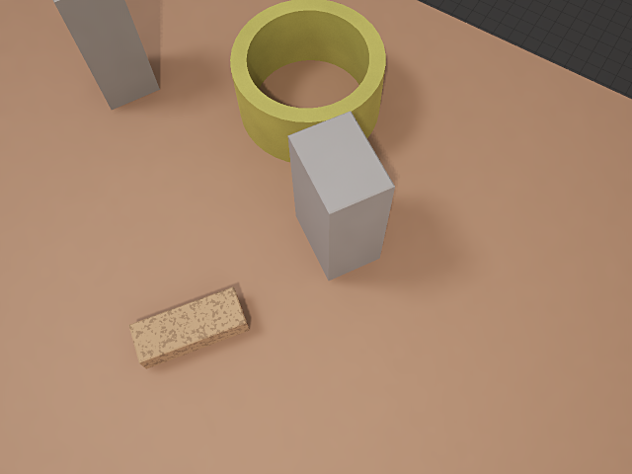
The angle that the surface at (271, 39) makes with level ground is 90°.
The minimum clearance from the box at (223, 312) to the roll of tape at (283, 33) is 9.6 centimetres.
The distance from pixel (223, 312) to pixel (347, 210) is 10.2 centimetres.
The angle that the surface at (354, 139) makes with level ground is 0°.
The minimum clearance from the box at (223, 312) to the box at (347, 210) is 5.3 centimetres.
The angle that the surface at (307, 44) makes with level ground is 90°.
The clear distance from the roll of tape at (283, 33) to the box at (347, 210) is 2.7 centimetres.
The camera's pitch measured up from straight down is 24°.
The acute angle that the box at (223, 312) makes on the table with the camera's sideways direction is 21°.
